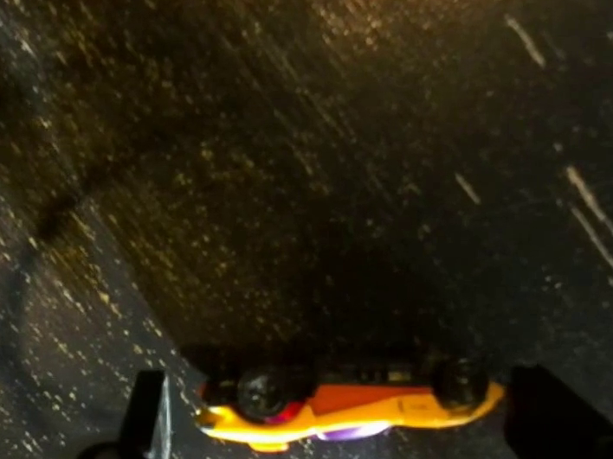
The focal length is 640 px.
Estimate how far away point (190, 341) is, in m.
0.169
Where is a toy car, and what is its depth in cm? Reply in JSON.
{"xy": [277, 404], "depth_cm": 15.2}
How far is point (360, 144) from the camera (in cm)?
16.2
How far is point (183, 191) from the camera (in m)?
0.164
